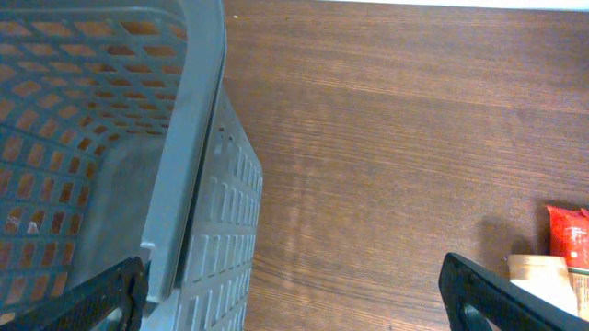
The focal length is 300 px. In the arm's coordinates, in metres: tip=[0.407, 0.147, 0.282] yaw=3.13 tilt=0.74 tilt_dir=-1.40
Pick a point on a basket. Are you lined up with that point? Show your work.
Basket: at (92, 138)
Where the gripper would land if it went straight down: (332, 255)
Error right in the picture ≈ -0.292 m
Error up in the picture ≈ 0.138 m
Picture right, in the arm's axes = (cos(yaw), sin(yaw)) = (cos(3.13), sin(3.13)) = (-1.000, 0.012)
Picture up, in the arm's axes = (-sin(yaw), cos(yaw)) = (-0.012, -1.000)
Move = error right · picture right + error up · picture up = -0.292 · (-1.000, 0.012) + 0.138 · (-0.012, -1.000) = (0.290, -0.142) m
New position = tip + move = (0.407, 0.147) + (0.290, -0.142) = (0.697, 0.005) m
Length of the move = √(0.290² + (-0.142)²) = 0.323 m
Lined up (within 0.02 m)? 0.323 ≥ 0.02, so no
